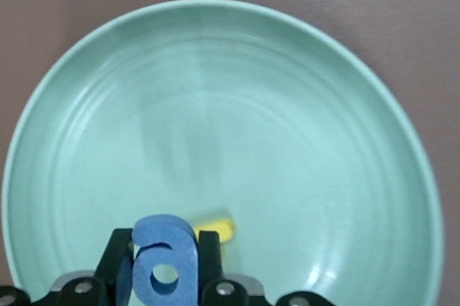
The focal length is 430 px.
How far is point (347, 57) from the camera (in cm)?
17.4
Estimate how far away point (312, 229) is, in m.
0.199
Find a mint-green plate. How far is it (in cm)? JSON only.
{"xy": [194, 111], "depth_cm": 21.4}
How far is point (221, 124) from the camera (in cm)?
21.0
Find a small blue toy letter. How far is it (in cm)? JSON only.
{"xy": [164, 237], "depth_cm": 14.9}
